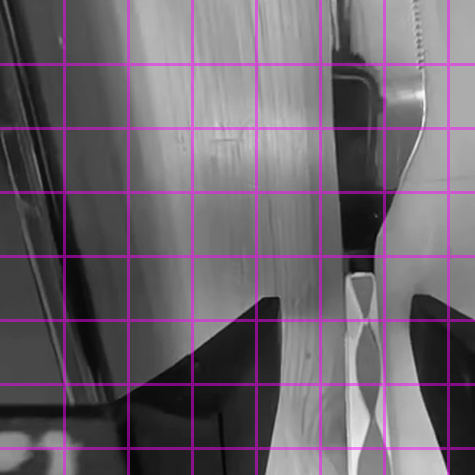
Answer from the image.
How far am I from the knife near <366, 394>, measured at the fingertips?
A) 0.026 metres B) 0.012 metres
A)
